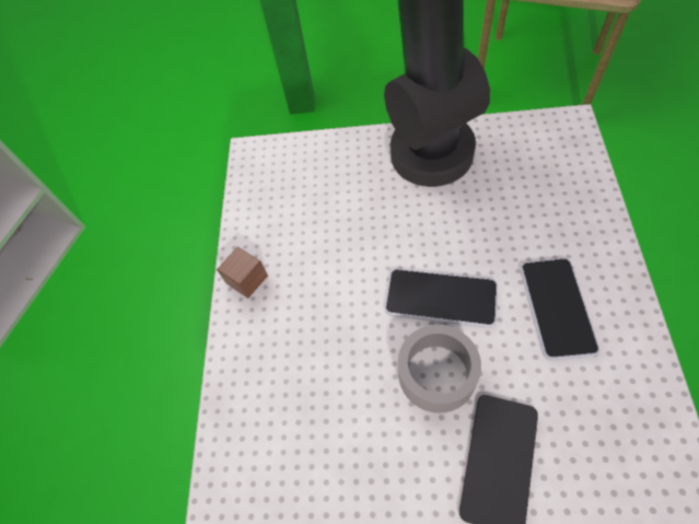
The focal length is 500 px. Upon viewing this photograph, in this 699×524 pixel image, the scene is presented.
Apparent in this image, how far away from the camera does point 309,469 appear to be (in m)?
0.609

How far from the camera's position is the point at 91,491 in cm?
137.6

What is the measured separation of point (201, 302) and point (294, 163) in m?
0.933

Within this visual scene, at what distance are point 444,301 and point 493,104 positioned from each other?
147.8 centimetres

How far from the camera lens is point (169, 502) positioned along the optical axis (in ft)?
4.410

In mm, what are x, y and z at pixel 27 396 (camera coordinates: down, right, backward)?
(423, -1010, -1537)

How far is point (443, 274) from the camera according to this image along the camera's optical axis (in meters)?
0.717

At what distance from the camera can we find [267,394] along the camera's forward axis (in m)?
0.661

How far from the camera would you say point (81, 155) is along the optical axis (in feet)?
6.688

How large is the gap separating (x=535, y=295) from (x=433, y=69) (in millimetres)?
327

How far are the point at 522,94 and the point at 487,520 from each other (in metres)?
1.758

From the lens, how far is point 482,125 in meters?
0.858

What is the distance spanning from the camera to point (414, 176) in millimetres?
790

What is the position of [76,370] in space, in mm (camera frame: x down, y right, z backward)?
(345, -871, -1567)
